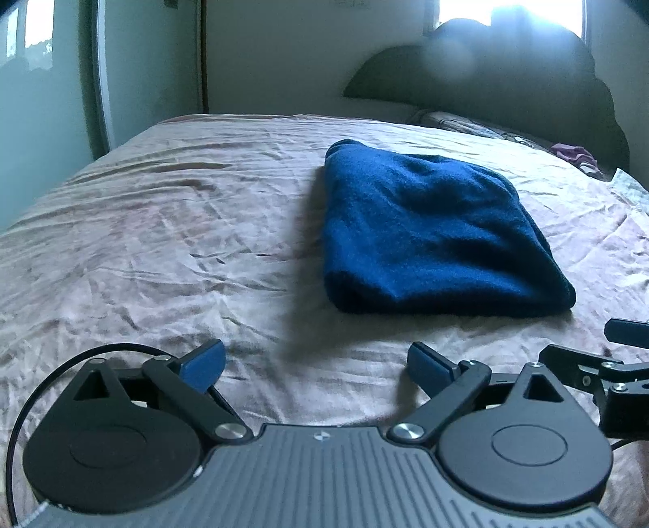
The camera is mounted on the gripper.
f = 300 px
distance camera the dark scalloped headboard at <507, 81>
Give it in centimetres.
111.9 centimetres.

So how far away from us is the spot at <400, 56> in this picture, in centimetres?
116.2 centimetres.

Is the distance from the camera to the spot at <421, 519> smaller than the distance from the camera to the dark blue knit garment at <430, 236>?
Yep.

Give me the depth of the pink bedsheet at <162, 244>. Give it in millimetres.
226 millimetres.

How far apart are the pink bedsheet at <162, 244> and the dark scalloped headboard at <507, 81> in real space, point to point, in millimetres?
1734 millimetres.

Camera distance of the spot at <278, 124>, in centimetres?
58.0 centimetres.

